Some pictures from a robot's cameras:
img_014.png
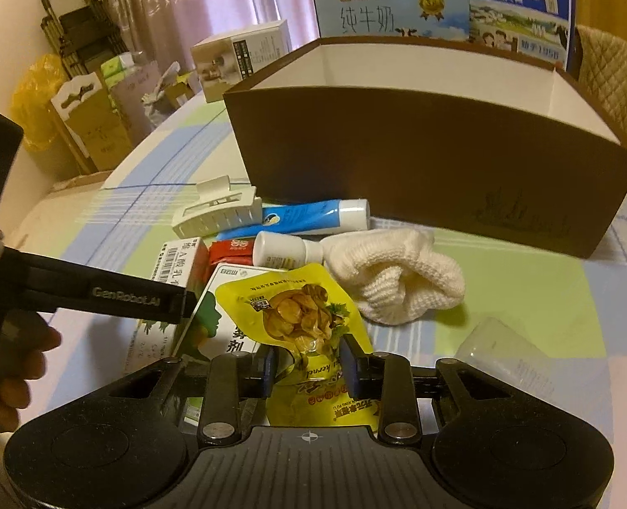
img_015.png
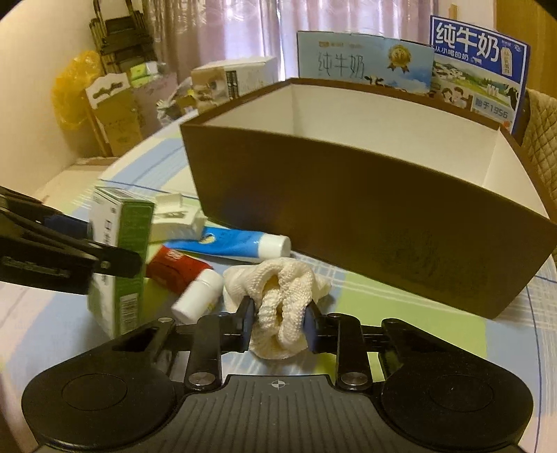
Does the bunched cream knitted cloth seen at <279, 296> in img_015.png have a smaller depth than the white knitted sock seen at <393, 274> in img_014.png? Yes
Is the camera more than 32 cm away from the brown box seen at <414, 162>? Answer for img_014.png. No
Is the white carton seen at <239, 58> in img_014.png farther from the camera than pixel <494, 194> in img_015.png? Yes
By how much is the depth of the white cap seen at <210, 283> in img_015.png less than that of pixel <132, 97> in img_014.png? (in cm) 76.2
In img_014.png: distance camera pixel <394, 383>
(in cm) 7.7
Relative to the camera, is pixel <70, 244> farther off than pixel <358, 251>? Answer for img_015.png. No
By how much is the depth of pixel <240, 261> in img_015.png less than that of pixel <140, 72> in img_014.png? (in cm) 76.0
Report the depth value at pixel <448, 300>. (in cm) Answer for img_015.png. 19.2
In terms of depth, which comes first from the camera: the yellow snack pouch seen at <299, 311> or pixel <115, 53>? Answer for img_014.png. yellow snack pouch seen at <299, 311>
